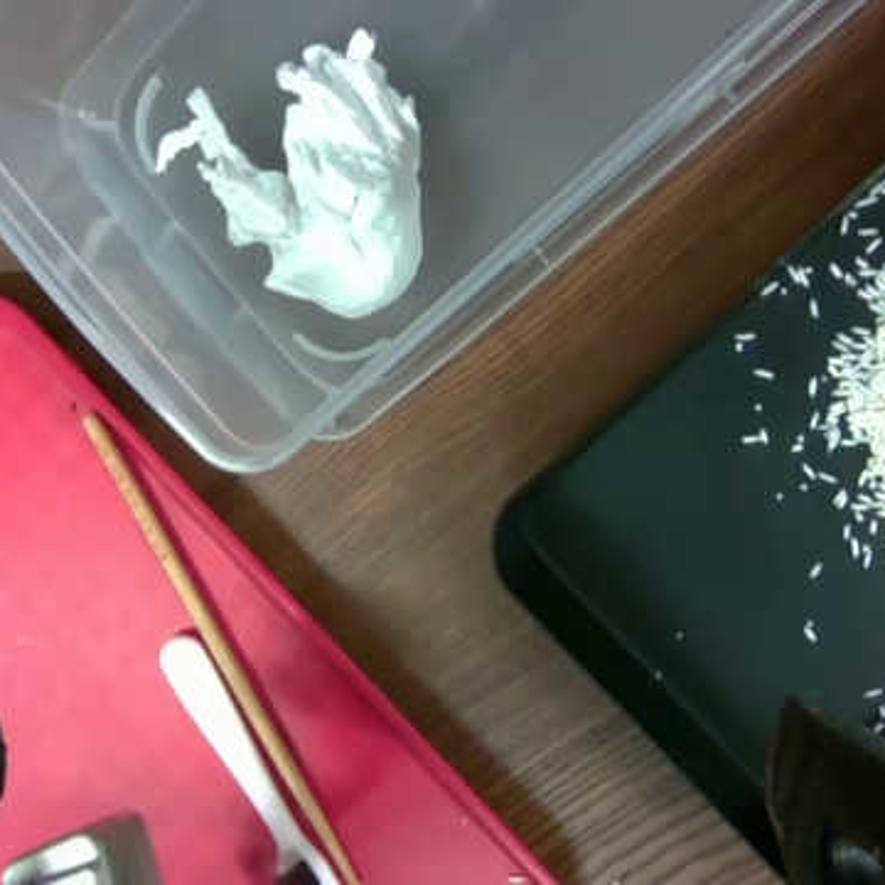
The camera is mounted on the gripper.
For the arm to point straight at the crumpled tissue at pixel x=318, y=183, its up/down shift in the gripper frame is 3.7 cm up.
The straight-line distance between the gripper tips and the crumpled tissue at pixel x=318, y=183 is 22.6 cm.
